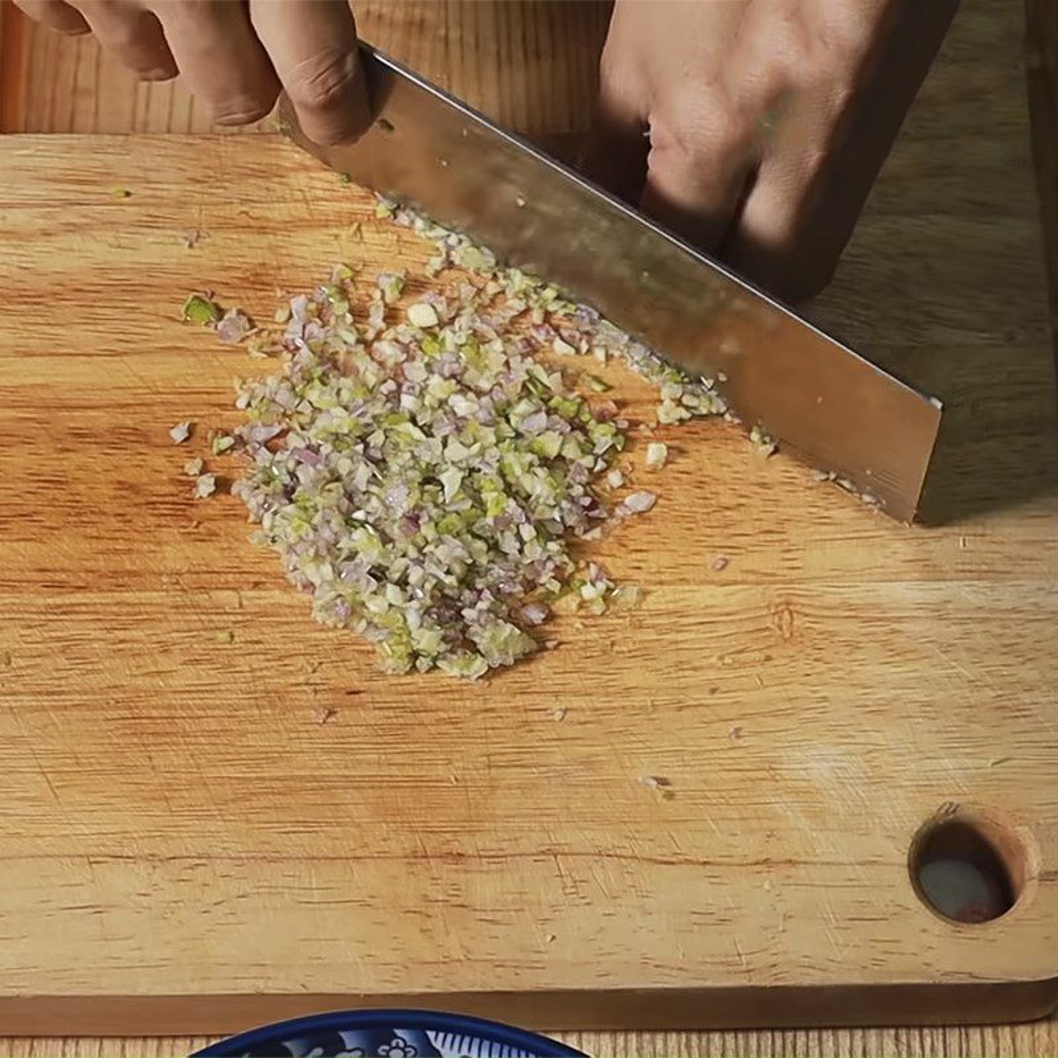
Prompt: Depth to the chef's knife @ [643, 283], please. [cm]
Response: 66.5 cm

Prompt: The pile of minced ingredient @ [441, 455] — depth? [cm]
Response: 66.0 cm

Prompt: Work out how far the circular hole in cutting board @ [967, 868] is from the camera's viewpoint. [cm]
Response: 64.2 cm

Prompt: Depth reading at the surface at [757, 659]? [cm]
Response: 64.5 cm

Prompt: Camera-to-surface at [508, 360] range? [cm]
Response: 67.9 cm

